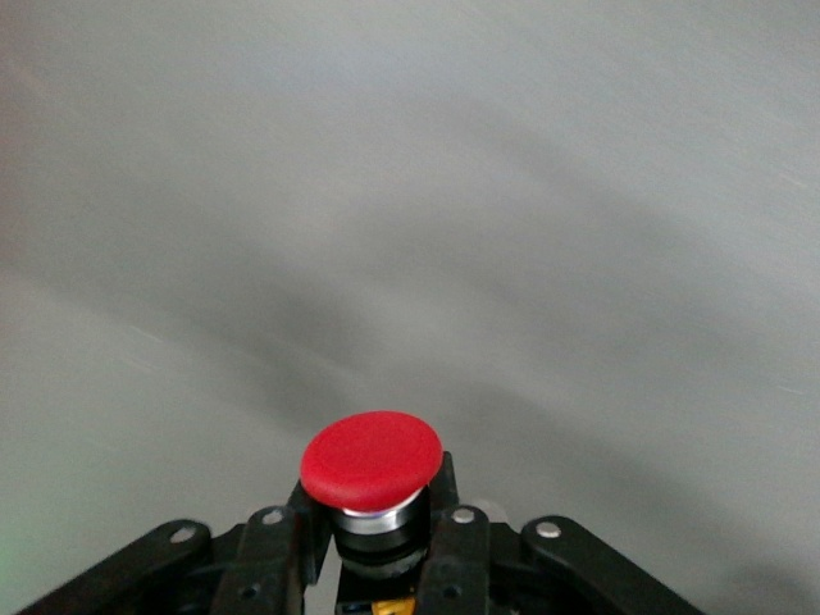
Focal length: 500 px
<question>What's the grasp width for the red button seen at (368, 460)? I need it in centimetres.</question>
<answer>Roughly 3.7cm.</answer>
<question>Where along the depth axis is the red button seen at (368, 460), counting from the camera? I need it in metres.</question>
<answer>Roughly 0.130m.</answer>
